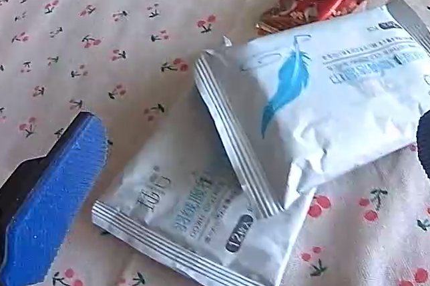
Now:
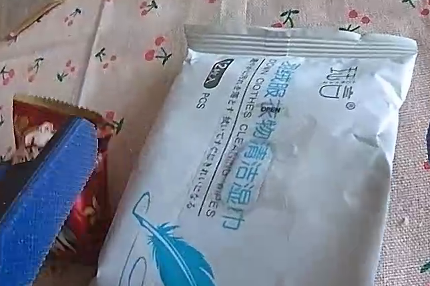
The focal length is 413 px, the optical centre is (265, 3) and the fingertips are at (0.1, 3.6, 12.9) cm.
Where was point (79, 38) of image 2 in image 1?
out of view
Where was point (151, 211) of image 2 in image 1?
[304, 43]
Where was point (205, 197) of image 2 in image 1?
[334, 60]
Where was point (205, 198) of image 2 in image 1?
[334, 61]
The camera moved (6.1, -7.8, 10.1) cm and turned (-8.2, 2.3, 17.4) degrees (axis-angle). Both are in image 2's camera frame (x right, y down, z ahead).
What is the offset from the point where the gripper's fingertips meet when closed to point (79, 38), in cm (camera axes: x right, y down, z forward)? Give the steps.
Same point in image 1: out of view, so can't triangulate
Depth by eye ~ 21.7 cm
Right of the camera ~ -10.5 cm
Down from the camera ~ 2.0 cm
Offset = (right, down, depth) - fingertips = (-10.5, 2.0, 21.7) - (0.1, 3.6, 12.9) = (-10.6, -1.6, 8.8) cm
Between the fingers? no
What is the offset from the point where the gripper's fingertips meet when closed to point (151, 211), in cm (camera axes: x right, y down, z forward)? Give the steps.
Same point in image 1: (304, 43)
Lens distortion: too large to triangulate
Depth by eye ~ 12.2 cm
Right of the camera ~ -3.8 cm
Down from the camera ~ 7.0 cm
Offset = (right, down, depth) - fingertips = (-3.8, 7.0, 12.2) - (0.1, 3.6, 12.9) = (-3.9, 3.4, -0.7) cm
Between the fingers? no
